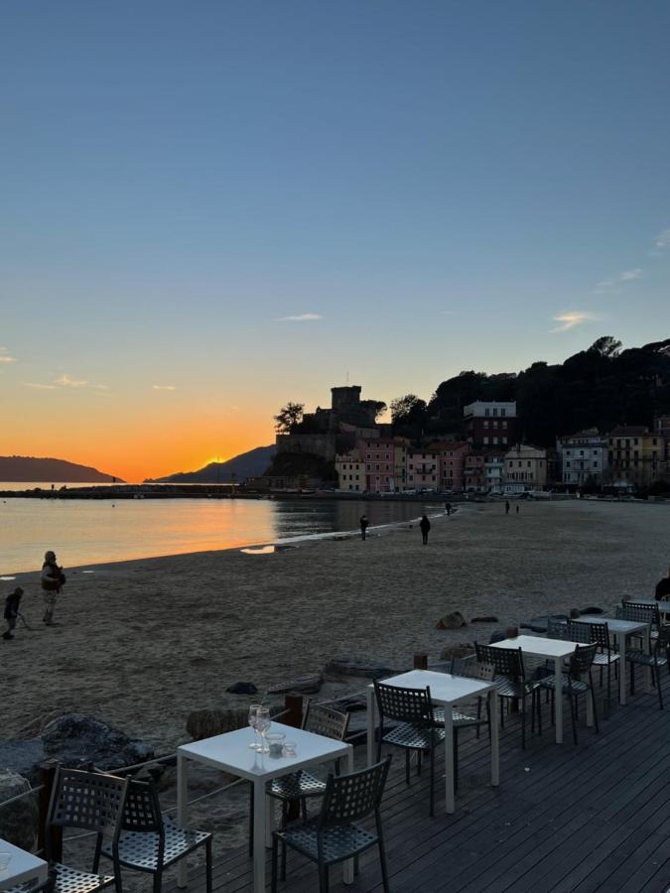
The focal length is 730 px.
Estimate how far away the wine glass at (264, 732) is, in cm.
430.1
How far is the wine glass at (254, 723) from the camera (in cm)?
436.5
